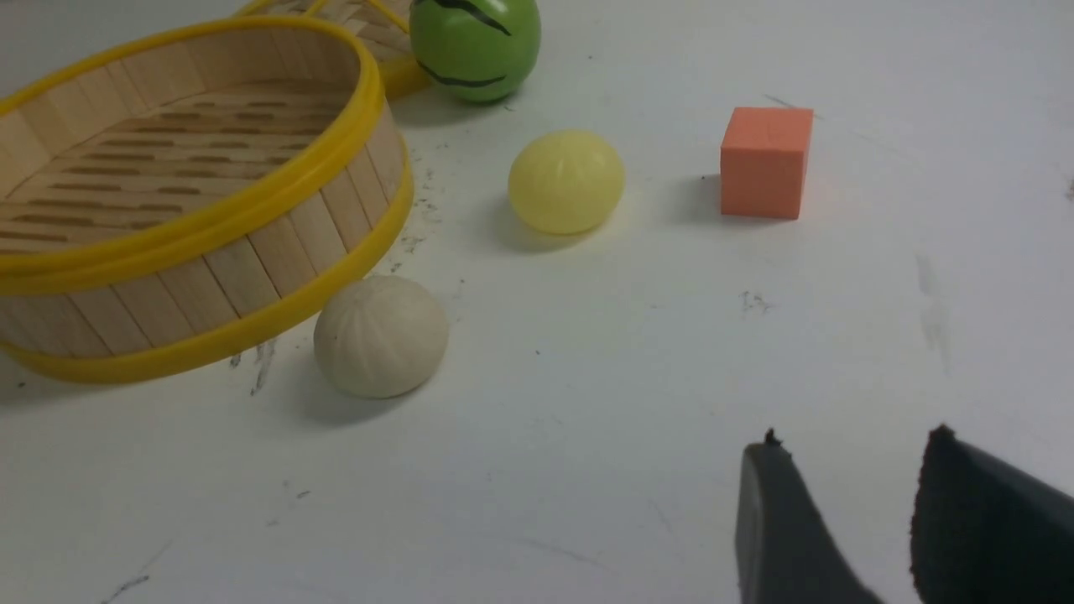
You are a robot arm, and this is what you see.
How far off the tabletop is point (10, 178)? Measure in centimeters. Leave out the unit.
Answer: 4
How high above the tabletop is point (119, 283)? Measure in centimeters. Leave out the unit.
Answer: 5
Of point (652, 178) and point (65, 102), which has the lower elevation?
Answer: point (652, 178)
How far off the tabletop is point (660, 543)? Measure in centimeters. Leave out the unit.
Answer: 0
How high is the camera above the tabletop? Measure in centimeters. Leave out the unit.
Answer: 23
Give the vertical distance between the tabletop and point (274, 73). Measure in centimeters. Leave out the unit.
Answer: 4
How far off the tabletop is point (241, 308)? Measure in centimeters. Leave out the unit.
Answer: 2
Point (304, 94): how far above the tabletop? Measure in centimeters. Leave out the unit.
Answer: 3
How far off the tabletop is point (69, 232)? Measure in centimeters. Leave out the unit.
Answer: 4
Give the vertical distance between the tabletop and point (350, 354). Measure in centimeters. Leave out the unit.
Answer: 3
